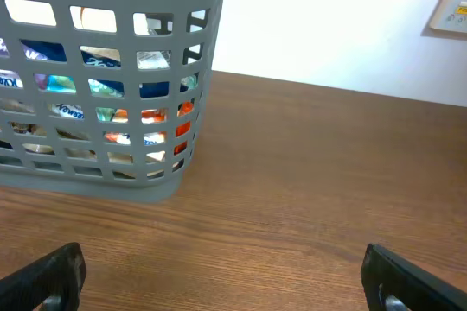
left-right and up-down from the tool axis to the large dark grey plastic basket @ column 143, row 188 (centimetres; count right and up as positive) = -8, -8
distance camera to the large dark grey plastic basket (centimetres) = 29
